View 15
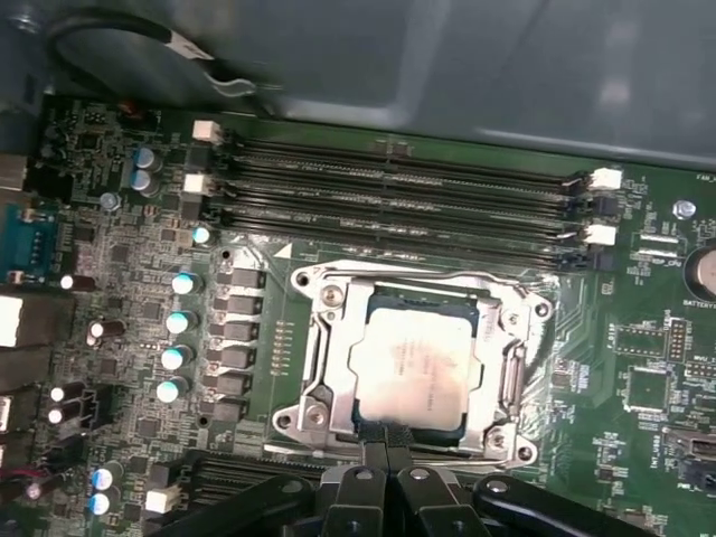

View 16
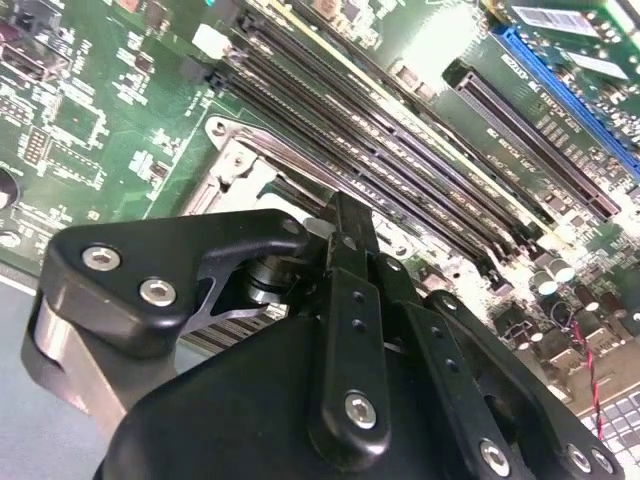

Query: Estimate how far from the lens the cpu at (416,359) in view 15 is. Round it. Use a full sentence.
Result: The estimated depth of the cpu at (416,359) in view 15 from the camera is 0.17m.
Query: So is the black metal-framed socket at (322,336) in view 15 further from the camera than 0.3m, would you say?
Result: Nope.
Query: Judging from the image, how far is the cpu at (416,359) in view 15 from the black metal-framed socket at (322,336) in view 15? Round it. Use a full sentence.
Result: Between the cpu at (416,359) in view 15 and the black metal-framed socket at (322,336) in view 15, the distance is 0.04m.
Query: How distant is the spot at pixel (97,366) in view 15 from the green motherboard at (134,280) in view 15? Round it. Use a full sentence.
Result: The green motherboard at (134,280) in view 15 and the spot at pixel (97,366) in view 15 are 0.04m apart.
